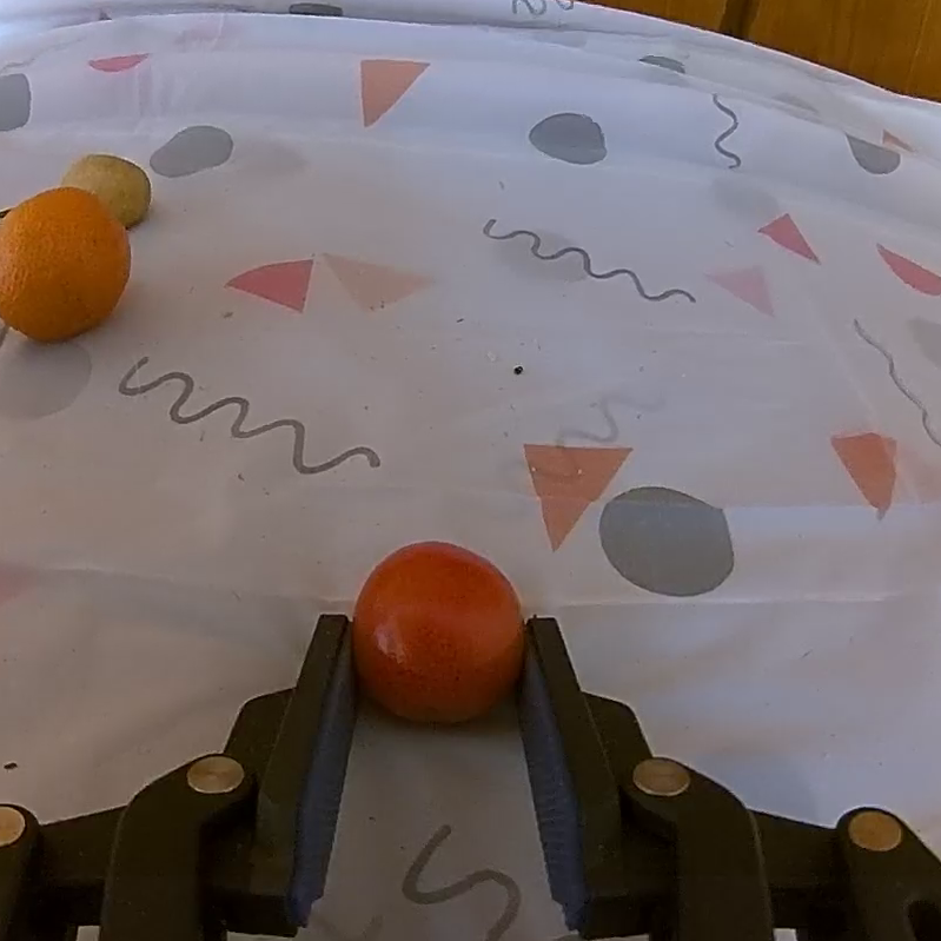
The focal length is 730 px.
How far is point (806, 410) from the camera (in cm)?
17.8
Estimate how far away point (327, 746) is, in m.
0.090
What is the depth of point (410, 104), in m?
0.245
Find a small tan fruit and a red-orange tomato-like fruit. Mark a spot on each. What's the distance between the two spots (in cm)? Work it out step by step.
Small tan fruit: at (120, 184), depth ≈ 19.3 cm
Red-orange tomato-like fruit: at (435, 620), depth ≈ 10.8 cm
Gap in the image plane ≈ 14.0 cm
Depth gap = 19.3 - 10.8 = 8.5 cm
Distance = sqrt(gap in the image plane^2 + depth gap^2) = sqrt(14.0^2 + 8.5^2) = 16.4 cm
